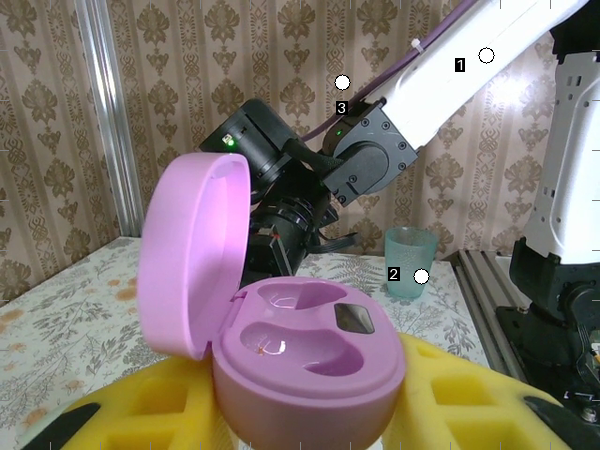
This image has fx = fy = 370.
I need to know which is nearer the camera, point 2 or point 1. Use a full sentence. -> Of point 1 and point 2, the one nearer the lens is point 1.
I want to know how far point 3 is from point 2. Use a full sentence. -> Taking depth into account, point 3 and point 2 are 374 millimeters apart.
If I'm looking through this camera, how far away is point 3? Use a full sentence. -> The camera is separated from point 3 by 667 millimeters.
